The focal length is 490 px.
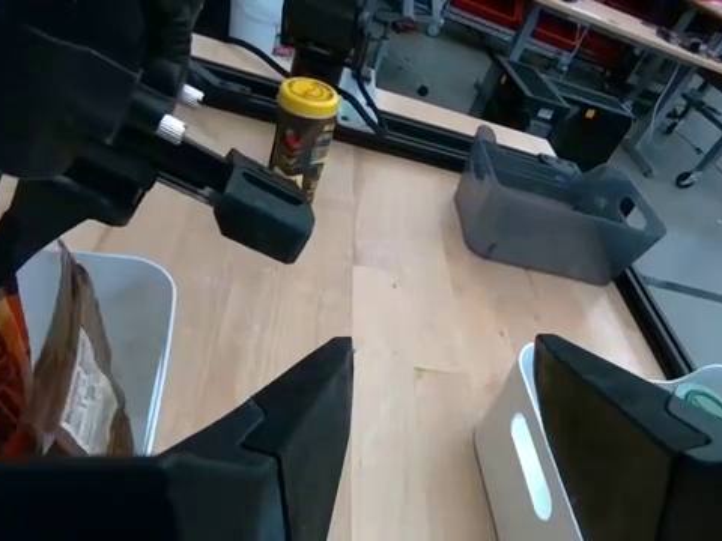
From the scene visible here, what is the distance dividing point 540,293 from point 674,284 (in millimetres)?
2386

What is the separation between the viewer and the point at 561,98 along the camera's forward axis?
208.6 centimetres

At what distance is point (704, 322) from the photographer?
220.8 centimetres

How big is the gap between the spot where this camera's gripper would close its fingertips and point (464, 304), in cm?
33.1

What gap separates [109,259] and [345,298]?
183 millimetres

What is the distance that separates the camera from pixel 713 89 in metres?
3.687

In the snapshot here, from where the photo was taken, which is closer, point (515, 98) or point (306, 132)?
point (306, 132)

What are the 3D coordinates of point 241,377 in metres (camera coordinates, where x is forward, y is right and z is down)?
(0.318, -0.076, 0.069)

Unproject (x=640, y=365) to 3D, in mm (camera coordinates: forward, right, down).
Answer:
(437, 261, 89)

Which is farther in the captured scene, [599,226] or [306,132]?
[599,226]

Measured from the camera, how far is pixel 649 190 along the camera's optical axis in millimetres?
3181

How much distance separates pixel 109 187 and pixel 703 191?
4.211 m

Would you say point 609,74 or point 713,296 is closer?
point 713,296

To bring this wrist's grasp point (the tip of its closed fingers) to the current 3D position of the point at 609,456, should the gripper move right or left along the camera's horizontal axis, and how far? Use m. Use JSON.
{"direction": "right", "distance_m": 0.018}

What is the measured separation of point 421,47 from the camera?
3549 millimetres

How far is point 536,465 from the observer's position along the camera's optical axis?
0.251 m

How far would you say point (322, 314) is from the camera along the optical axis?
37.5 cm

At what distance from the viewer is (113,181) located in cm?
15.7

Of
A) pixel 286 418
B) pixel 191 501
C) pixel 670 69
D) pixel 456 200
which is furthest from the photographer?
pixel 670 69

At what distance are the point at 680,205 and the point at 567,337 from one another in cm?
338.6

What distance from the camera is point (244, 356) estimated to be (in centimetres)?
33.0

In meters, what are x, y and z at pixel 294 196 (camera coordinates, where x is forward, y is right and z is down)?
(0.172, -0.023, -0.026)

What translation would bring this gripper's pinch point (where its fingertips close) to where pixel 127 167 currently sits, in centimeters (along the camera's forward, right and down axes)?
(4.6, -9.0, -5.1)

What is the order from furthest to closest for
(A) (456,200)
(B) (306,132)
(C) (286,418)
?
1. (A) (456,200)
2. (B) (306,132)
3. (C) (286,418)

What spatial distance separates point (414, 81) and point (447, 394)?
2.945 meters

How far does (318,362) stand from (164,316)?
18.9cm

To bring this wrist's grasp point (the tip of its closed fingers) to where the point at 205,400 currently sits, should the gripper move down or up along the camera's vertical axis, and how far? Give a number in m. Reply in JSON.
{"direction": "down", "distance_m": 0.060}
